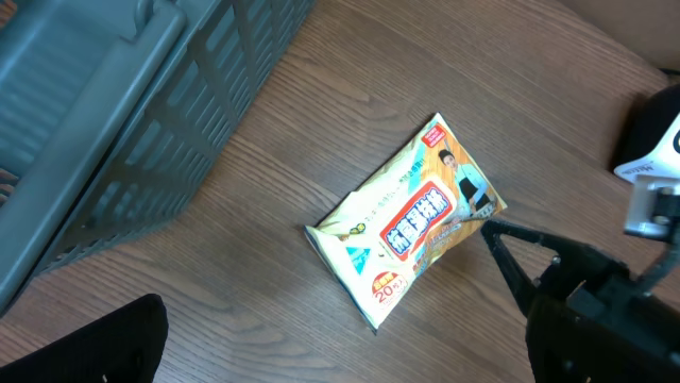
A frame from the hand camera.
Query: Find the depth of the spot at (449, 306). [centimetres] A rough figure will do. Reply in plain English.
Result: Roughly 40cm from the viewpoint.
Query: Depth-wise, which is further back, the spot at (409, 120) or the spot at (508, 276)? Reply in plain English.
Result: My answer is the spot at (409, 120).
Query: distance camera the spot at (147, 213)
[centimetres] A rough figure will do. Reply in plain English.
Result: It's 24cm away.
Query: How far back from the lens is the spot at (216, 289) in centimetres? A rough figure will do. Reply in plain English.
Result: About 37cm from the camera.
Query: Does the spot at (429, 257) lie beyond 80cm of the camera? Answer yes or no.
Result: no
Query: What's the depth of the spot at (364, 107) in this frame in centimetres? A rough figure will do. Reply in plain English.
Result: Roughly 41cm from the viewpoint.
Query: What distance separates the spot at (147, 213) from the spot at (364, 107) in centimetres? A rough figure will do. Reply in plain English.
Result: ~26cm
